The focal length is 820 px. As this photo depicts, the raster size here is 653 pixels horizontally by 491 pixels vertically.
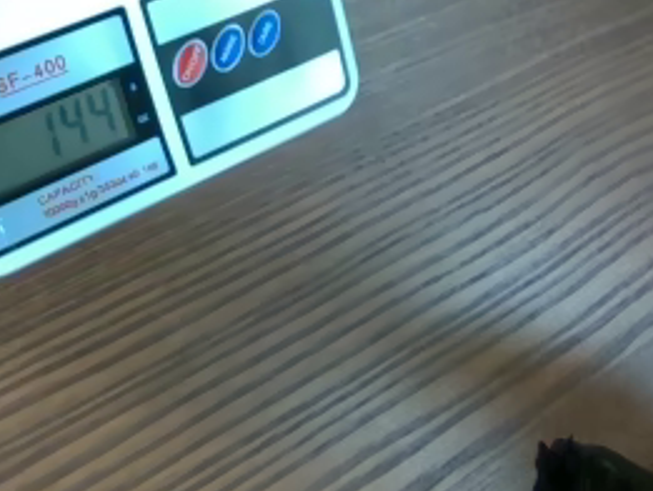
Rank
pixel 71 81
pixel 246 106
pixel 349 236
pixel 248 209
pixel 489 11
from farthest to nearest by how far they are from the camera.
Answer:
pixel 489 11, pixel 349 236, pixel 248 209, pixel 246 106, pixel 71 81

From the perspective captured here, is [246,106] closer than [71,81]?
No

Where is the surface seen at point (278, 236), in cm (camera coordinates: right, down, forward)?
(-1.8, -0.3, 29.9)

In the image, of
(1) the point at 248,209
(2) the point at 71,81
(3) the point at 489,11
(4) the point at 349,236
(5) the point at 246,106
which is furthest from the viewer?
(3) the point at 489,11

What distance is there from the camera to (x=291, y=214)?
11.85 inches

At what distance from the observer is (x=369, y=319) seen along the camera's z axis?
12.84 inches

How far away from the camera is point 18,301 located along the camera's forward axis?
248mm

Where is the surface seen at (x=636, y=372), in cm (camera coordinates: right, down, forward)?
(14.3, 5.9, 41.9)

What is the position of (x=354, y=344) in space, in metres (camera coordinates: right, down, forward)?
(0.009, 0.038, 0.324)

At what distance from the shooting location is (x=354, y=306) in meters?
0.322

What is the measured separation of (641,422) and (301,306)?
205 mm

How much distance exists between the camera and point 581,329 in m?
0.395

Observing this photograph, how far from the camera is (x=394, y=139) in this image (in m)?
0.323

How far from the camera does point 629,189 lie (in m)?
0.401

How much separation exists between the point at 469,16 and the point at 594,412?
0.193 meters

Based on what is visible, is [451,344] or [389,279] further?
[451,344]

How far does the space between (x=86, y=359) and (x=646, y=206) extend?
0.903 ft

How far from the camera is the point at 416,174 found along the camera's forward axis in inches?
13.04

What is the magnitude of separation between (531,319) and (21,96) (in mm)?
244

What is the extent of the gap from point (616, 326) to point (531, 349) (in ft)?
0.177

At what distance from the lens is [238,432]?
30.0cm

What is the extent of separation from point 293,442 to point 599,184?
185 millimetres

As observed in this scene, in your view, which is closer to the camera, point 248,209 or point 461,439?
point 248,209
